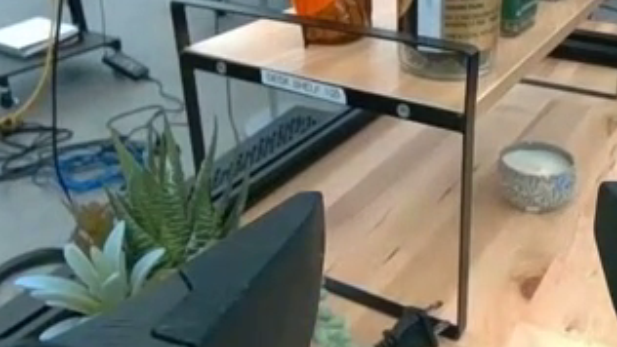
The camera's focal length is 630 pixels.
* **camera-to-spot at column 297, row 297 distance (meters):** 0.098
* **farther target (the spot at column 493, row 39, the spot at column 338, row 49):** spot at column 338, row 49
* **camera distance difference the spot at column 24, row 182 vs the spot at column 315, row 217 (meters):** 2.059
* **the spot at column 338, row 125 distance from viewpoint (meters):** 0.599
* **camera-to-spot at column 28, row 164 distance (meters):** 2.260
